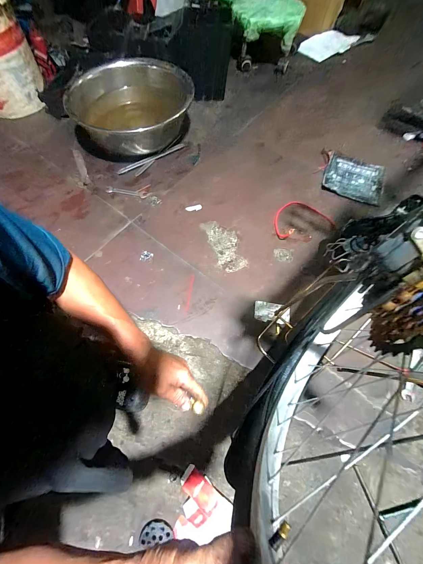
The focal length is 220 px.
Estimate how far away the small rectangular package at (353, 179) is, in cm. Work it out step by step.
Edge pixels: (323, 171), (383, 189)
True size ≈ 20.9 cm
Size in pixels = sqrt((383 - 323)^2 + (189 - 171)^2) = 63 px
Depth = focal length * true size / size in pixels = 220 * 20.9 / 63 = 73.0 cm
